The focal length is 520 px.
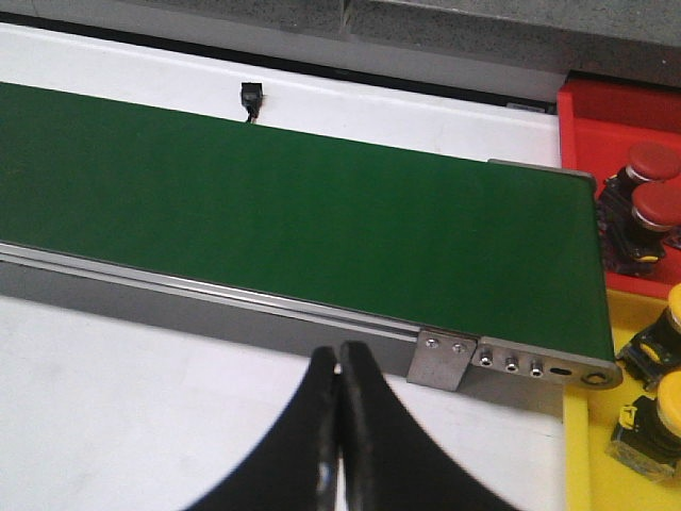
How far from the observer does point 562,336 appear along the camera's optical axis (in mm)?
301

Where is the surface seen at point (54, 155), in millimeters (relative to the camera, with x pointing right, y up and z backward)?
(-203, 63, -380)

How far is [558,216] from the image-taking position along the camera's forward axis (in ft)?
1.177

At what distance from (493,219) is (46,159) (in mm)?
318

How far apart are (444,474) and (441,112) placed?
0.506 meters

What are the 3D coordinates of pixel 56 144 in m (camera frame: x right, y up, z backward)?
(-0.206, 0.073, -0.388)

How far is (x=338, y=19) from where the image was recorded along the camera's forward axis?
50.5 cm

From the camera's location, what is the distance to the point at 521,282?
0.324 metres

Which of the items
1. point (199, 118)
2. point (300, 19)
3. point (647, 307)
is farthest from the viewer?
point (300, 19)

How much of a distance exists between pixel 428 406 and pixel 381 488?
29.7 centimetres

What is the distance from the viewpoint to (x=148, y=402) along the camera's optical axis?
343mm

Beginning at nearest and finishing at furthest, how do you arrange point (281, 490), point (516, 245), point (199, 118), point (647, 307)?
point (281, 490) < point (516, 245) < point (647, 307) < point (199, 118)

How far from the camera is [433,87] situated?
0.556 m

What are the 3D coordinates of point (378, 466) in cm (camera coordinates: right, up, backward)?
(0.5, -2.9, -6.9)

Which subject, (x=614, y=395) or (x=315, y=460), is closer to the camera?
(x=315, y=460)

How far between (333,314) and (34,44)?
517mm

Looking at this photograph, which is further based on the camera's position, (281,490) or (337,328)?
(337,328)

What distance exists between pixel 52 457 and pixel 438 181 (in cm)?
30.6

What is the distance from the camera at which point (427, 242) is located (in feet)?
1.123

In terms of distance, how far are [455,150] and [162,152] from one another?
26.9 centimetres

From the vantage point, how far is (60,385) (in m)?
0.348

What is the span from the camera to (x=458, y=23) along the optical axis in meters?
0.483

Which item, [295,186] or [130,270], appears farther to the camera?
[295,186]
